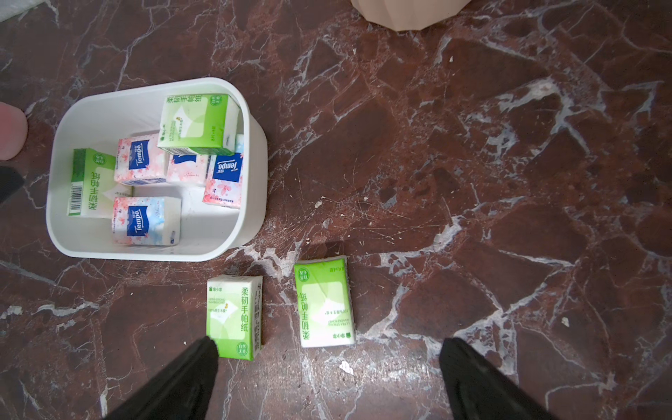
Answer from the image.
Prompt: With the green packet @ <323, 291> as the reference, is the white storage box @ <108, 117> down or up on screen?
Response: up

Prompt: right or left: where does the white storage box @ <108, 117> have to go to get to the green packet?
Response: right

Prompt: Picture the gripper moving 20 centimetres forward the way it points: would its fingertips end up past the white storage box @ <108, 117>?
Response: nope

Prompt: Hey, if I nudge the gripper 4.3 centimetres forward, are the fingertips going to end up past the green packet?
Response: nope

